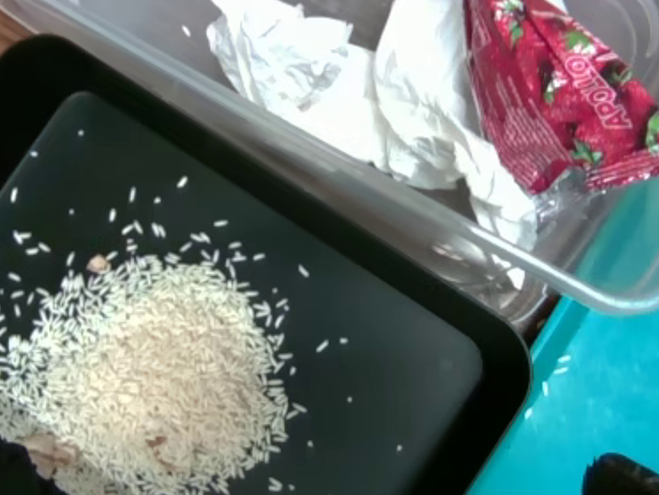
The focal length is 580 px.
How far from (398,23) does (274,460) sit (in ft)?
0.655

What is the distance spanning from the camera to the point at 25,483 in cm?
9.0

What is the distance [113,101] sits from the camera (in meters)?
0.289

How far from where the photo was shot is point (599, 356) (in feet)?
0.851

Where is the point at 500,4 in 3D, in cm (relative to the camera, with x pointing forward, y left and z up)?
(22.5, -6.5, 9.3)

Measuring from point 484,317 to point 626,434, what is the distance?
0.295ft

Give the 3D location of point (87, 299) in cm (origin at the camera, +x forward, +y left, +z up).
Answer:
(27.6, 11.8, -2.6)

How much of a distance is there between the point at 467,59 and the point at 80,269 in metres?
0.204

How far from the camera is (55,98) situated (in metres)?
0.289

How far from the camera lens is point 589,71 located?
21.2 centimetres

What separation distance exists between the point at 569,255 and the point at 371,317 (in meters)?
0.092

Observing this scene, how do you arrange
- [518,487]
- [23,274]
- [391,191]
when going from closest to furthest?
[391,191] < [518,487] < [23,274]

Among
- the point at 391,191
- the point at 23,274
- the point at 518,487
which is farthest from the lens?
the point at 23,274

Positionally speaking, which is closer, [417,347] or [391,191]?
[391,191]

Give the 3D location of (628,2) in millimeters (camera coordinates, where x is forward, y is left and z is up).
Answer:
(279, -141, 116)

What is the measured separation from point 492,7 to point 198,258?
167 millimetres

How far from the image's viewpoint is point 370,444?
0.260 metres

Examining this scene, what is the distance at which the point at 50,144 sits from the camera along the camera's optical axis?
29.1 centimetres

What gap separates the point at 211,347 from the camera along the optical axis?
0.269 metres

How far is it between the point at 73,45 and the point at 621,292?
0.806ft

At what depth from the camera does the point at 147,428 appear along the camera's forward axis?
0.868 ft

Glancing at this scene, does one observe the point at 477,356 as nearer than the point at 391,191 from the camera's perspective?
No
